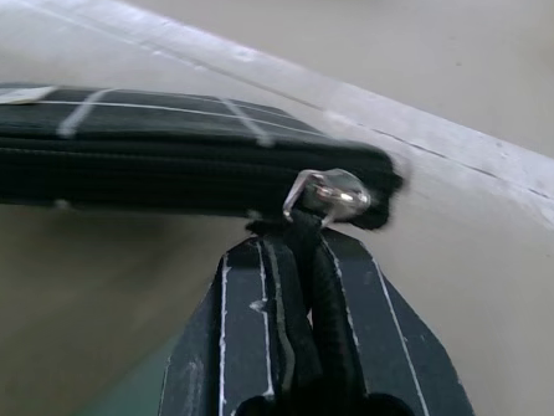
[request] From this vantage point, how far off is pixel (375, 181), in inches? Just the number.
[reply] 3.9
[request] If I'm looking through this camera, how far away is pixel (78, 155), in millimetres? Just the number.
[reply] 81
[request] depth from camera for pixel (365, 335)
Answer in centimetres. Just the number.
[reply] 6.4
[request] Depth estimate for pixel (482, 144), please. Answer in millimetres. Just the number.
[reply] 207
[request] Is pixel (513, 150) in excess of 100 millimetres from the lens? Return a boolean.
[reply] true
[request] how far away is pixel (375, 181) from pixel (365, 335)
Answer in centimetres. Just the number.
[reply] 4.1
